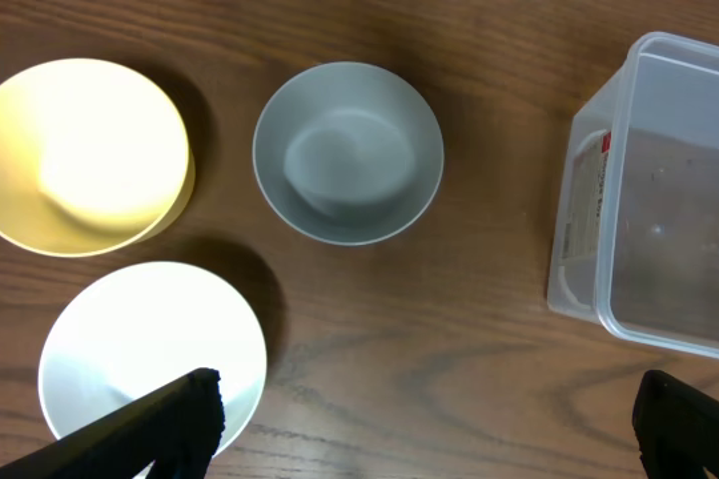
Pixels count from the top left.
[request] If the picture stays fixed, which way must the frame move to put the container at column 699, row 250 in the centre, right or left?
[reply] Right
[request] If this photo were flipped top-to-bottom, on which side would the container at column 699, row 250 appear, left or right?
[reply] Right
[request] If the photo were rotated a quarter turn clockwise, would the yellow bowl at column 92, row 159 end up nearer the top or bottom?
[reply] Top
